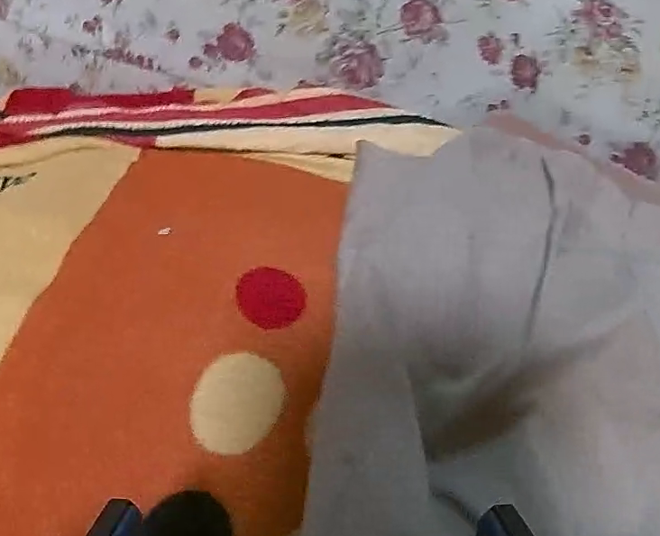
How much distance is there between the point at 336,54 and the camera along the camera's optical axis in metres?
0.31

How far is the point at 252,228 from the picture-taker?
250 millimetres

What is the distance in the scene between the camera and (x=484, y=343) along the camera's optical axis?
0.486ft

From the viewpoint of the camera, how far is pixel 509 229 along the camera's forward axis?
0.605 feet

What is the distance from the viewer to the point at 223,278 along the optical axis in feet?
0.72

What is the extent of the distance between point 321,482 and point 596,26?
311mm

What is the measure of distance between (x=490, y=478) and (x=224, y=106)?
0.879 feet

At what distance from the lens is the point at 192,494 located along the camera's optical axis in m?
0.15

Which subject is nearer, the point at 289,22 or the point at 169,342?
the point at 169,342

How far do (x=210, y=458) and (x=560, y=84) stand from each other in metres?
0.28

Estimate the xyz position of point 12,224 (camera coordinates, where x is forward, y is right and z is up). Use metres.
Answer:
(0.234, -0.150, 0.027)

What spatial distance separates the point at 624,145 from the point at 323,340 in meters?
0.24

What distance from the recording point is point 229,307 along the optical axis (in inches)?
8.22

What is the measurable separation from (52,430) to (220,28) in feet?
0.84

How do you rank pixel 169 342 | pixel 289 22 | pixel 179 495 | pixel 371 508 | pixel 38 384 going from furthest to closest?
pixel 289 22 > pixel 169 342 > pixel 38 384 > pixel 179 495 > pixel 371 508

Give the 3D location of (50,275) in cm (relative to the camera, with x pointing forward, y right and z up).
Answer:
(21.1, -11.5, 0.1)

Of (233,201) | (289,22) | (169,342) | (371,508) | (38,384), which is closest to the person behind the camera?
(371,508)

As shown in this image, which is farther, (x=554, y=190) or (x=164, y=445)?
(x=554, y=190)

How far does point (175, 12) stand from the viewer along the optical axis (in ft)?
1.03

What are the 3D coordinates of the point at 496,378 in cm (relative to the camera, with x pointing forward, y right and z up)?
(14.1, 4.4, -2.8)

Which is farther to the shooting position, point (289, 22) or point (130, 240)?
point (289, 22)

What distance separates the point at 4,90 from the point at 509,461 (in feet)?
1.28

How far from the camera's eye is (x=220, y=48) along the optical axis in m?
0.32
